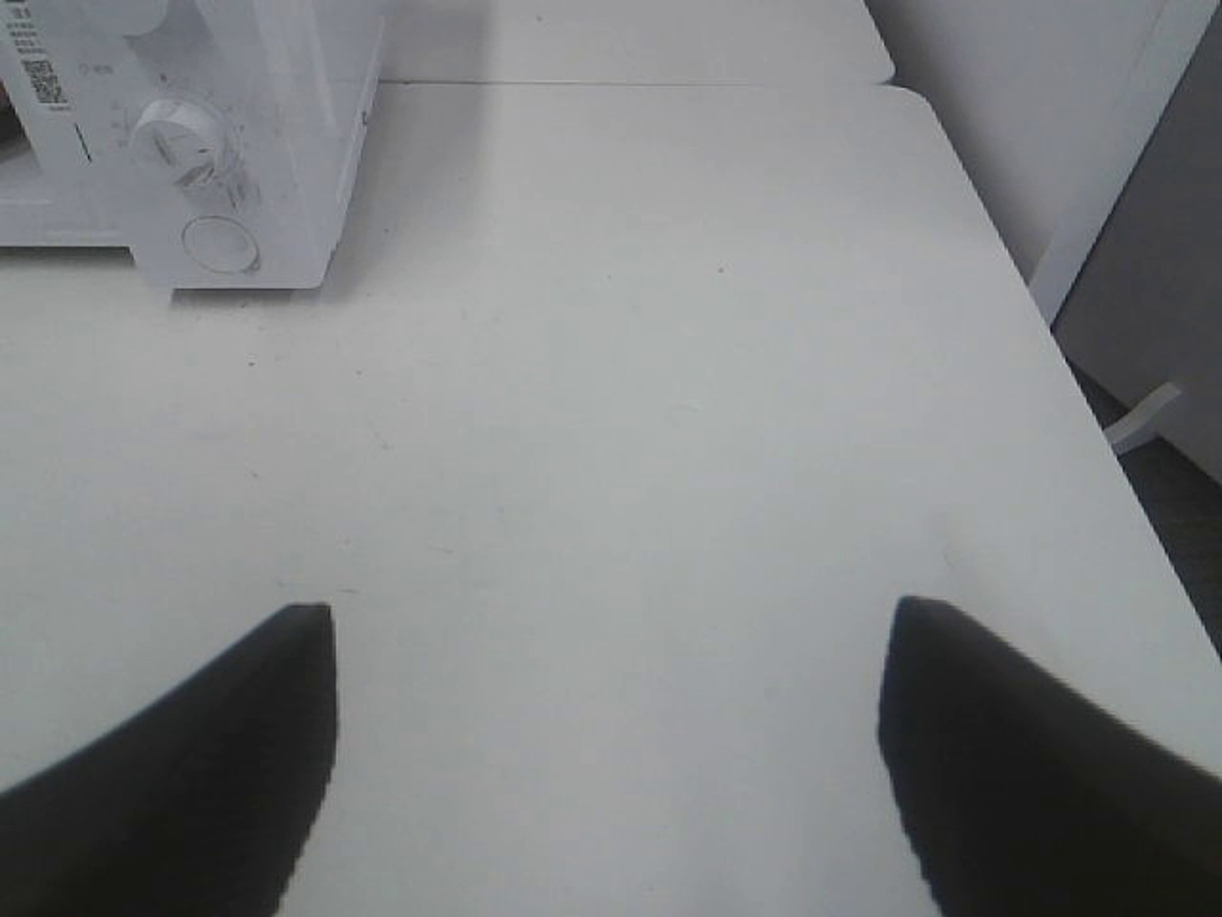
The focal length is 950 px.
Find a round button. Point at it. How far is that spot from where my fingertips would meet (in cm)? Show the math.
Where the fingertips would meet: at (612, 669), depth ≈ 12.0 cm
Round button: at (218, 243), depth ≈ 48.9 cm
Ahead = object depth - fingertip depth = 48.9 - 12.0 = 36.9 cm
Right of the fingertips ≈ -20.0 cm
Down from the fingertips ≈ -12.2 cm
Distance = sqrt(ahead^2 + right^2 + down^2) = sqrt(36.9^2 + (-20.0)^2 + (-12.2)^2) = 43.7 cm
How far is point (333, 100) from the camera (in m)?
0.536
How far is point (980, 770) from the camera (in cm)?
9.6
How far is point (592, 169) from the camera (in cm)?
63.3
